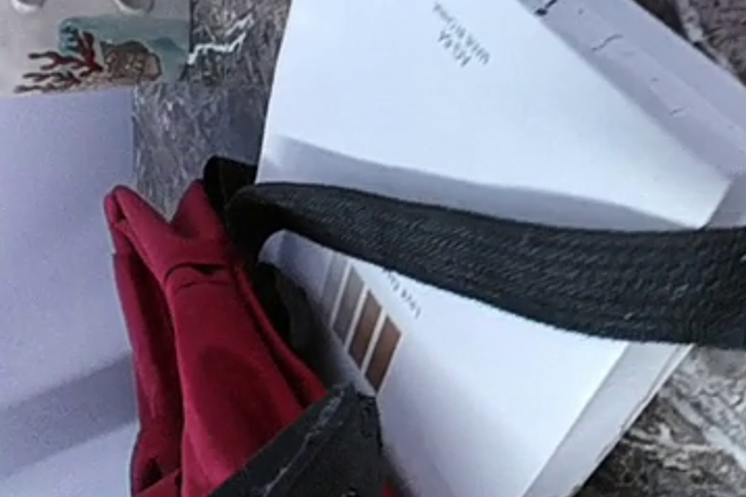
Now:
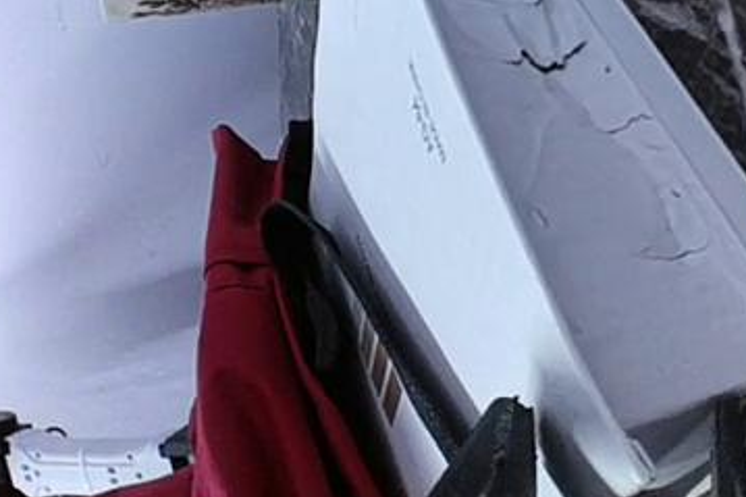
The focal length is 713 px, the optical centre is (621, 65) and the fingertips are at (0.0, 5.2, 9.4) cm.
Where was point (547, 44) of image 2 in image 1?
out of view
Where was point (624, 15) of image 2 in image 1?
out of view
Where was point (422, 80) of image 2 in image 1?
[455, 11]
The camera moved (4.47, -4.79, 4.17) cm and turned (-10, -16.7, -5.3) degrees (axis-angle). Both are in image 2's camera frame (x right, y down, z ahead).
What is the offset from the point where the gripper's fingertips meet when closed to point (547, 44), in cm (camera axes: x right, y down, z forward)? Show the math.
Match in image 1: out of view, so can't triangulate
Depth by eye ≈ 12.4 cm
Right of the camera = (x − centre x) × depth / focal length = (547 − 621) × 12.4 / 713 = -1.3 cm
Down from the camera = (y − centre y) × depth / focal length = (44 − 65) × 12.4 / 713 = -0.4 cm
Offset = (right, down, depth) − fingertips = (-1.3, -0.4, 12.4) − (0.0, 5.2, 9.4) = (-1.3, -5.6, 3.0) cm
Between the fingers? no
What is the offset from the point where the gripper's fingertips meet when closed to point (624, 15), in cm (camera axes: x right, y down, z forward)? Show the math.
Match in image 1: out of view, so can't triangulate
Depth by eye ≈ 13.9 cm
Right of the camera = (x − centre x) × depth / focal length = (624 − 621) × 13.9 / 713 = 0.1 cm
Down from the camera = (y − centre y) × depth / focal length = (15 − 65) × 13.9 / 713 = -1.0 cm
Offset = (right, down, depth) − fingertips = (0.1, -1.0, 13.9) − (0.0, 5.2, 9.4) = (0.1, -6.2, 4.5) cm
Between the fingers? no
